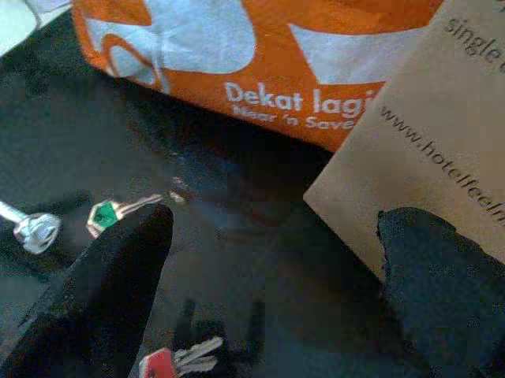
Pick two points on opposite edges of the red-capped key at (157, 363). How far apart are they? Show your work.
Real size ~ 1.9 cm
Edges: (141, 363), (173, 363)
Size in the image = 173 - 141 = 32 px
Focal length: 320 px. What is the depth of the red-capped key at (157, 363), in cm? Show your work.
Depth = focal length * real size / size in the image = 320 * 1.9 / 32 = 19.0 cm
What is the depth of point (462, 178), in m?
0.139
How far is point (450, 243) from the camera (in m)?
0.071
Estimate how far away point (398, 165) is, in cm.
16.2
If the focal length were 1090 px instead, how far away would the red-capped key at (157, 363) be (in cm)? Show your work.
Depth = focal length * real size / size in the image = 1090 * 1.9 / 32 = 64.7 cm
